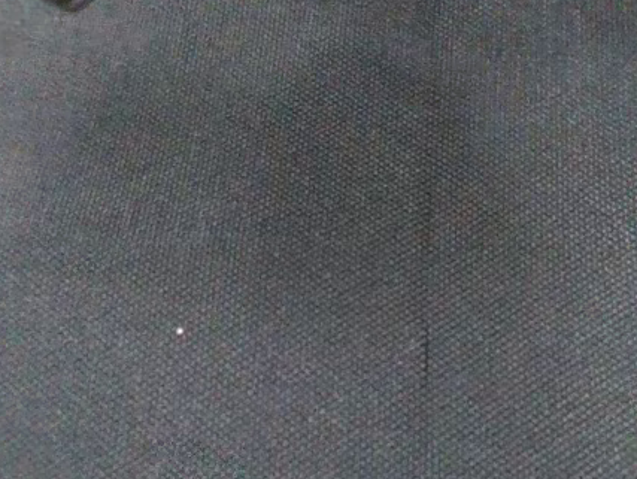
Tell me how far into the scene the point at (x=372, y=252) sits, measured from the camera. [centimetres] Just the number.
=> 12
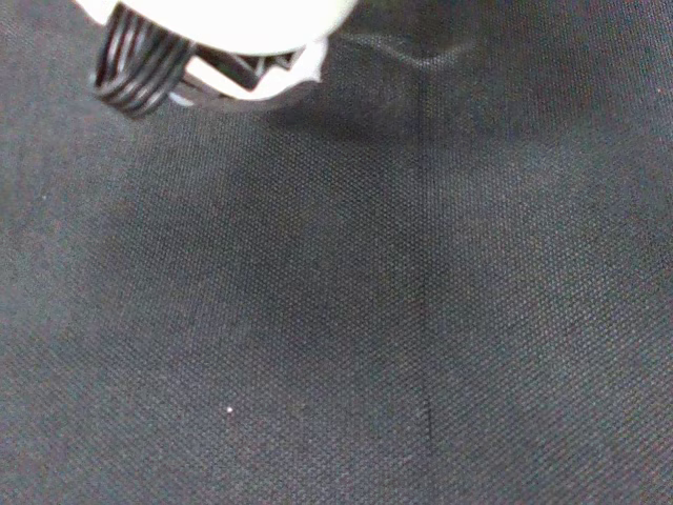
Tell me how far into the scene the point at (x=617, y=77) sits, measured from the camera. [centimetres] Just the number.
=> 13
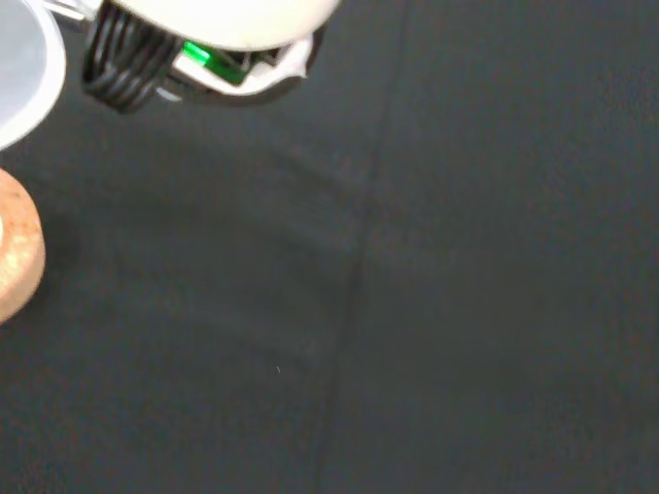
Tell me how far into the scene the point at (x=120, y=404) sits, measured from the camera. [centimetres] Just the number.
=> 29
